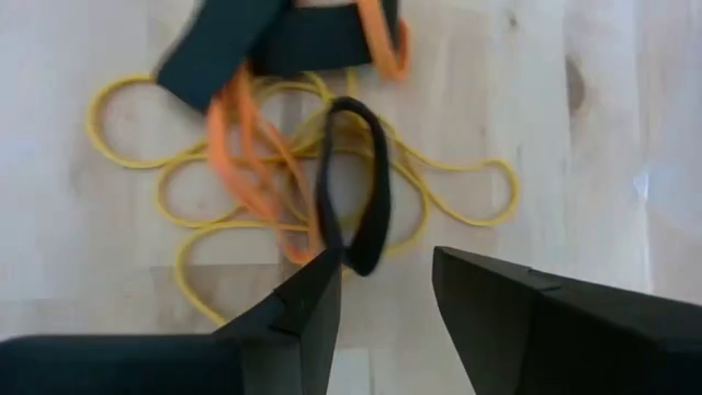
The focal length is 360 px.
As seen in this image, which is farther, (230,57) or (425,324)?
(425,324)

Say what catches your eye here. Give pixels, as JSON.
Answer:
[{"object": "black band", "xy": [353, 175]}]

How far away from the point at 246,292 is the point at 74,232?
0.056 m

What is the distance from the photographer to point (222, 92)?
11.1cm

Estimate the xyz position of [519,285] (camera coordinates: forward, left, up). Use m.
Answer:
(0.067, -0.031, -0.016)

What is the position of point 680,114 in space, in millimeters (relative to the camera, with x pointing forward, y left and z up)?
(182, -170, 44)

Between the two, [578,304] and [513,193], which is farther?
[513,193]

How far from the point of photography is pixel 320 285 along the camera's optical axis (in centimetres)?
7.8

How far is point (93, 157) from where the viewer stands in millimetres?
112

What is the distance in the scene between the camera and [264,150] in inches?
4.88

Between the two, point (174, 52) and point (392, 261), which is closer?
point (174, 52)

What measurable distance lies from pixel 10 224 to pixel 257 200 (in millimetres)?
72

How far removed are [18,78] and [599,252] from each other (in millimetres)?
231

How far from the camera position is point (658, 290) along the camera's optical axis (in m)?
0.169

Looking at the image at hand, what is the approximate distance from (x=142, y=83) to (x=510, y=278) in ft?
0.411

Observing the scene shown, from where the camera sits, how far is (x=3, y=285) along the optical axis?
10.4cm

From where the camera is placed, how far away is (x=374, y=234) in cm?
12.1

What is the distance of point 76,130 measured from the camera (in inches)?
4.40
